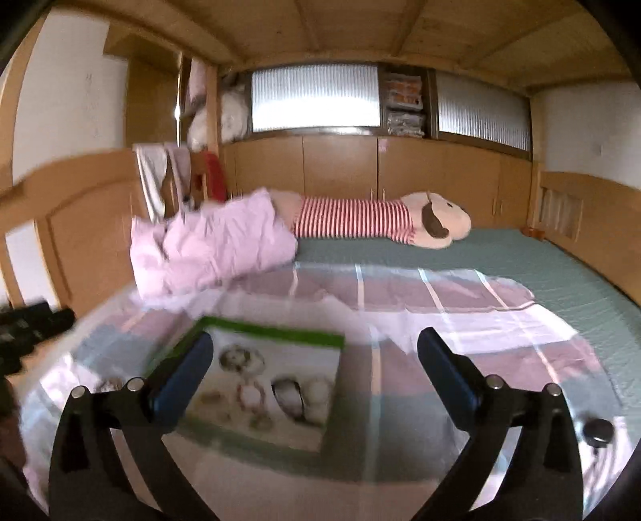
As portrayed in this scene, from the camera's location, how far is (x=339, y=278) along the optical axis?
28.43 inches

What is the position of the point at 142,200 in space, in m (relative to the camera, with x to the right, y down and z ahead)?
(-0.612, -0.213, 0.691)

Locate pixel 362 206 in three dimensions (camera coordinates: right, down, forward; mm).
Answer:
(206, -248, 1086)

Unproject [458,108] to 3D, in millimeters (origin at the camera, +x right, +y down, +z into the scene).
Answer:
(803, -864, 1023)

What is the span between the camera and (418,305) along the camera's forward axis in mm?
566

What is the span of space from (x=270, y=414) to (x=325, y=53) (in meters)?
1.42

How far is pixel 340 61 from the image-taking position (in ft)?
3.30

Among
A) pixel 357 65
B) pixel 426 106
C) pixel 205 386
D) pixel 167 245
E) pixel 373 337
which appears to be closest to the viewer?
pixel 205 386

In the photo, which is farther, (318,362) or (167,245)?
(167,245)

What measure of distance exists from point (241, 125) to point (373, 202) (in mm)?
824

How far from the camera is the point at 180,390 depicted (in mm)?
72

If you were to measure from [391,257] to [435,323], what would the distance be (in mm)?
391

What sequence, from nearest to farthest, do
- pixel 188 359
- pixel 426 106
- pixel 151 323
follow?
1. pixel 188 359
2. pixel 151 323
3. pixel 426 106

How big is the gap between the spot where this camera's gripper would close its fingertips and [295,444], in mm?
252

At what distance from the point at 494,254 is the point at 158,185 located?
1.35 m

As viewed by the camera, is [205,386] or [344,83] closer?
[205,386]

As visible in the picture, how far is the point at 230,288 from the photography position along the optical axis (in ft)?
2.21

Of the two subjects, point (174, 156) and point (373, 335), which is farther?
point (174, 156)

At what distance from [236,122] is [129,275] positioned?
3.155 ft

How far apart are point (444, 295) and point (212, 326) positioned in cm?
56.6

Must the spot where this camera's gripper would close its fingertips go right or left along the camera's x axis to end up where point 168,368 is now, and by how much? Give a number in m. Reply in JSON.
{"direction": "left", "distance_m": 0.056}

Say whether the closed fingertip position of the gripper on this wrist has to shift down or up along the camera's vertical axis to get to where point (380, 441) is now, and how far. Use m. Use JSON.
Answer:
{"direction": "down", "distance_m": 0.209}

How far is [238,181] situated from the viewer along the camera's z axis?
4.174 feet

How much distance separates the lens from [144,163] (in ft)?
2.12

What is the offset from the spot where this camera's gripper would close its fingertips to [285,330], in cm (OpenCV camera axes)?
(-5.5, 8.2, 27.8)

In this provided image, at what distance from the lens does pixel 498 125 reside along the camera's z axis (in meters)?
1.01

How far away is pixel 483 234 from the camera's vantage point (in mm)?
1091
